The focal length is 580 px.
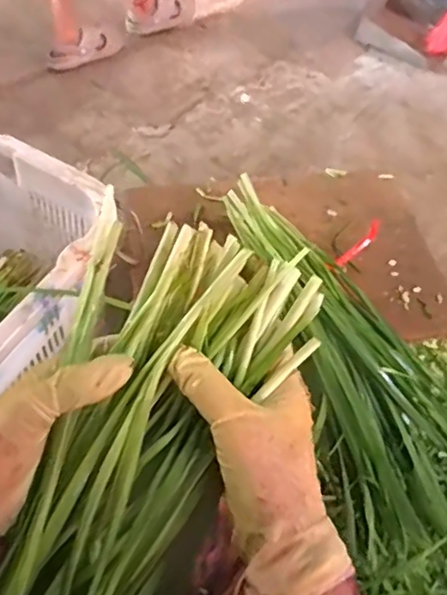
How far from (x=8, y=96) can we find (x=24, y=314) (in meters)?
0.941

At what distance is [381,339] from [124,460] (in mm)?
451

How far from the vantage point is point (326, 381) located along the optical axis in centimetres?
66.5

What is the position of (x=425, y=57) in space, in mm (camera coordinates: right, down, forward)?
(561, -668, 1569)

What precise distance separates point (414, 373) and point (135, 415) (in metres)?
0.456

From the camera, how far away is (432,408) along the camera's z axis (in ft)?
2.238

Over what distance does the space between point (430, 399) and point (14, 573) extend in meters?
0.512

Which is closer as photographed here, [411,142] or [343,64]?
[411,142]

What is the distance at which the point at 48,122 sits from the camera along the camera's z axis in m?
1.295

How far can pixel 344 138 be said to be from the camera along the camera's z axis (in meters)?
1.384

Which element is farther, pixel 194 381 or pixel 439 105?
pixel 439 105

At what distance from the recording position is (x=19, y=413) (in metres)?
0.308

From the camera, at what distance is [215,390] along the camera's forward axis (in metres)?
0.308

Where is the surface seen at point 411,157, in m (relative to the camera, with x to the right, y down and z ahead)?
(0.445, -0.334, 1.355)

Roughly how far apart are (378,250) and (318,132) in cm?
66.2

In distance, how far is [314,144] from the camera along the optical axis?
136.3 cm

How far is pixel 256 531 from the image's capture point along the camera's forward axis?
0.291 metres

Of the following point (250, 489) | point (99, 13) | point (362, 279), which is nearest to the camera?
point (250, 489)

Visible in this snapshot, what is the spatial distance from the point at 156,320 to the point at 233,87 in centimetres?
122.8

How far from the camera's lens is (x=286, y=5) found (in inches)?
65.99

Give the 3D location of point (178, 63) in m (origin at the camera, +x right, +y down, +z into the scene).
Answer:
(-0.117, -0.600, 1.441)

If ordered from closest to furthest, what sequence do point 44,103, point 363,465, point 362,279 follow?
1. point 363,465
2. point 362,279
3. point 44,103
